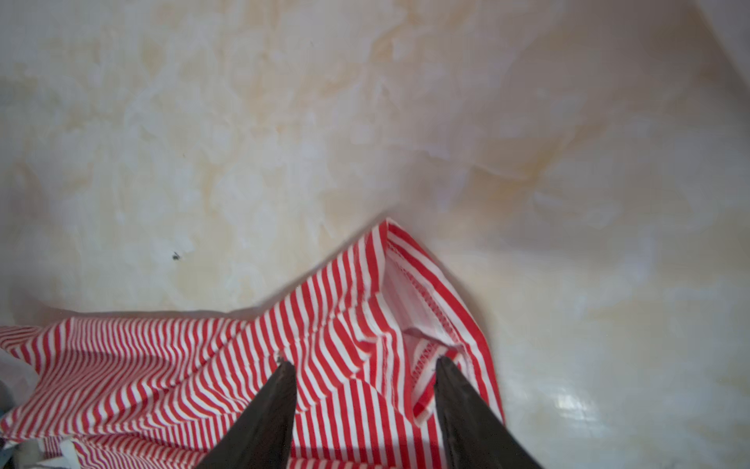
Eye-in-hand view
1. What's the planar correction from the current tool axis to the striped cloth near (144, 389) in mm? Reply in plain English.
The end effector points straight at the striped cloth near (144, 389) after shifting 200mm to the left and 138mm down.
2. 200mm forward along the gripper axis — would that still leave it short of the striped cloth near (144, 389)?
no
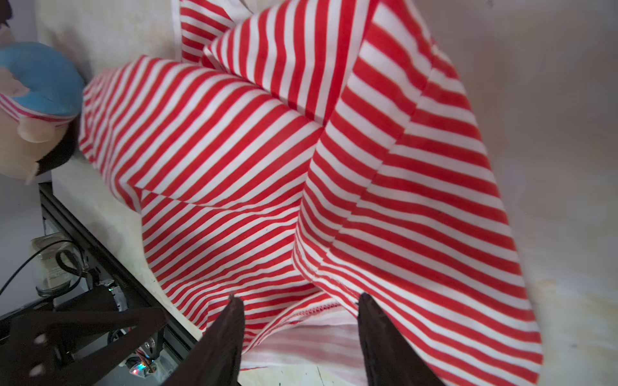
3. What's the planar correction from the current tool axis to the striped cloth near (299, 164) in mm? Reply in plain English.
The end effector points straight at the striped cloth near (299, 164) after shifting 3mm to the left and 45mm up.
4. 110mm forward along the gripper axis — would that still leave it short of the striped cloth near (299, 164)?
no
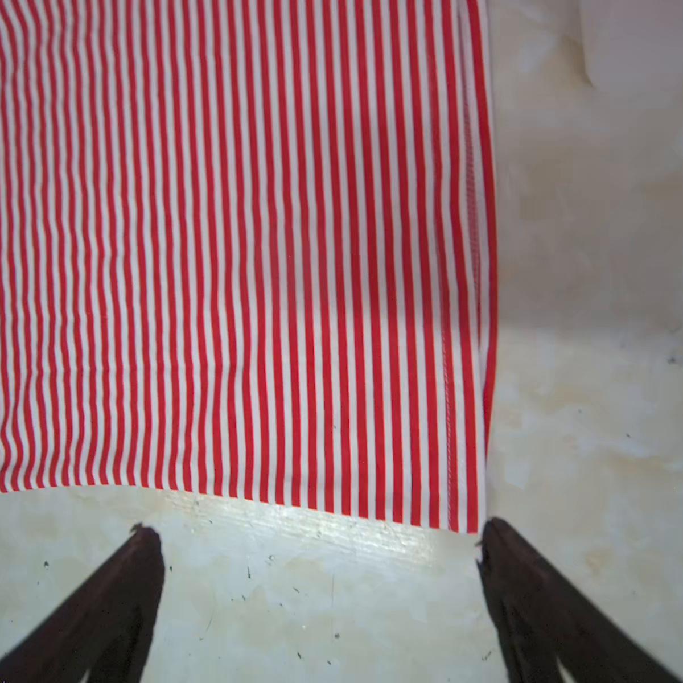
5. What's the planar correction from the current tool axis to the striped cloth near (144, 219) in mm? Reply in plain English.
The end effector points straight at the striped cloth near (144, 219) after shifting 115mm to the left and 39mm up.
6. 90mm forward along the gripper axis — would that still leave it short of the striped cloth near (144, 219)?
yes
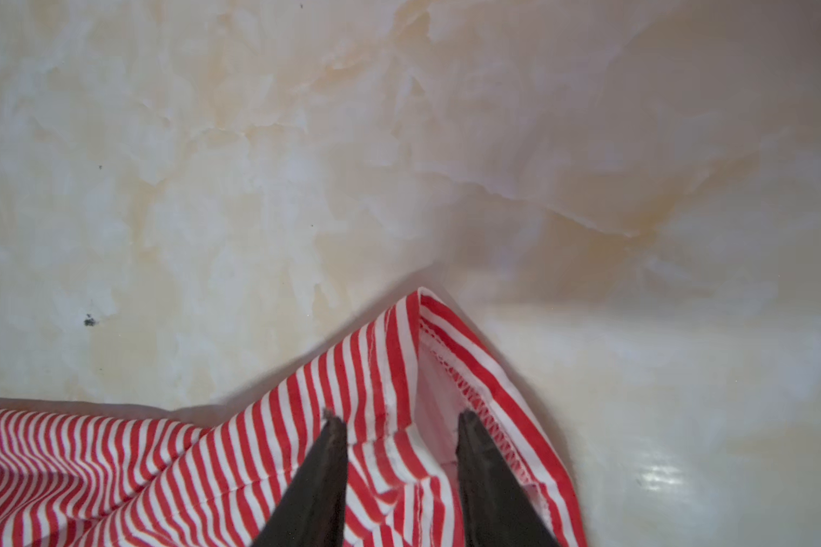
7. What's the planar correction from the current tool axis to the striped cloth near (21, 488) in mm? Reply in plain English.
The end effector points straight at the striped cloth near (21, 488) after shifting 234mm to the left and 141mm down.
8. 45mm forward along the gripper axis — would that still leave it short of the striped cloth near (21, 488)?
yes
